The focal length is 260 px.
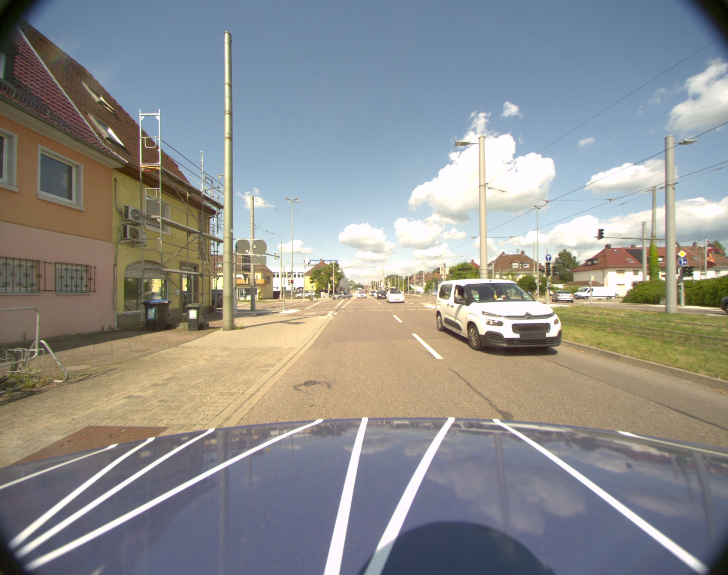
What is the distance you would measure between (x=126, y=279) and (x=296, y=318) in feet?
24.9

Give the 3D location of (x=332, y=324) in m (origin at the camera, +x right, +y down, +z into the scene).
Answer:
(-1.53, 1.61, 12.05)

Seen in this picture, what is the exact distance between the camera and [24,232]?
273 inches

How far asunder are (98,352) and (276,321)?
7092mm

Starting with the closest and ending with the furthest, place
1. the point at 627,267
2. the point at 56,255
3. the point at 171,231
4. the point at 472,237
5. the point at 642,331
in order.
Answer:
the point at 56,255, the point at 642,331, the point at 171,231, the point at 472,237, the point at 627,267

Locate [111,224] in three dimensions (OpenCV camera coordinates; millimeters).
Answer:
(-9317, -2408, 9366)

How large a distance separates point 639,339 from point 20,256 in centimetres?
1717

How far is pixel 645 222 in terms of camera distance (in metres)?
29.8

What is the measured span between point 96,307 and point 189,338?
3677mm

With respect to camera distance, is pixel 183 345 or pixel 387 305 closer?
pixel 183 345

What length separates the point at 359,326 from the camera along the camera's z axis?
443 inches

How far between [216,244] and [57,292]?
7.44m

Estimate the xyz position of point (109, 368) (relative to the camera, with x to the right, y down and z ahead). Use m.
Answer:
(-5.21, 1.59, 5.21)

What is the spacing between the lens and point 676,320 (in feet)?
35.6

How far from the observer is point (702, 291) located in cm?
1966

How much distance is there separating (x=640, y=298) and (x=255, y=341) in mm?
33676

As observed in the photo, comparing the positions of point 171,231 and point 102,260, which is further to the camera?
point 171,231

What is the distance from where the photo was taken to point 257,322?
1260cm

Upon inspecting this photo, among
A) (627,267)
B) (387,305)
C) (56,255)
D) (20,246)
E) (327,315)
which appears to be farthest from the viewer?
(627,267)

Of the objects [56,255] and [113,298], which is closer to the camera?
[56,255]

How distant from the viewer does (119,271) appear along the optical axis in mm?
9598

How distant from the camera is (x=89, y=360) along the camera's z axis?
5.69 meters

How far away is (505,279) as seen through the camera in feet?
193
